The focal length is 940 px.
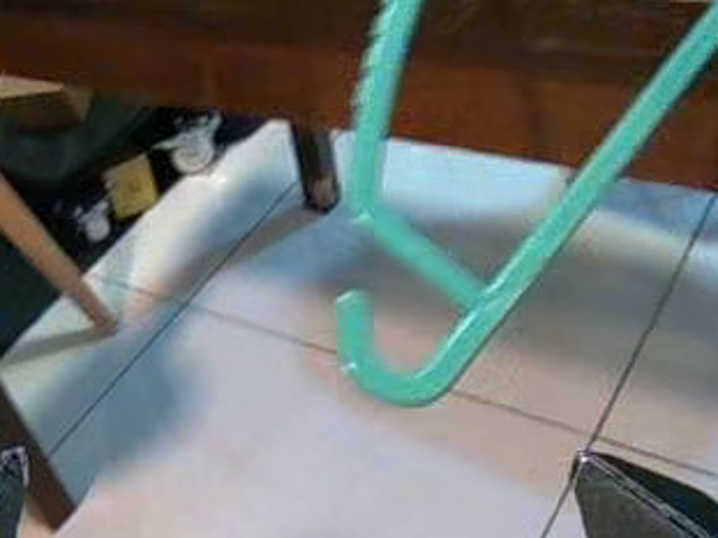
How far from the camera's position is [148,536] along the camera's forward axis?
1.016 metres

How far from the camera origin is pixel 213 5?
1.223 feet

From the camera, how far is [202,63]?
397mm

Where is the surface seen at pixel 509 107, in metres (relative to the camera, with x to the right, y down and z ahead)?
(0.049, -0.054, 0.331)

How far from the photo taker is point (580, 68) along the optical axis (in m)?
0.306

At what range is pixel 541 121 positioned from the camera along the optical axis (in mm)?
329

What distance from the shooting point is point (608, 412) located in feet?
3.574

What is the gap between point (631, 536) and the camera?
10.3 cm

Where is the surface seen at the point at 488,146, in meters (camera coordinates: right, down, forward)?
(0.045, -0.043, 0.350)

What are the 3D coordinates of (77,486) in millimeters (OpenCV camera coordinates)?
(-341, 263, 1084)

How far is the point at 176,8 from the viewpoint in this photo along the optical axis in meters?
0.382

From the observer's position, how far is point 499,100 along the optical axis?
331 millimetres
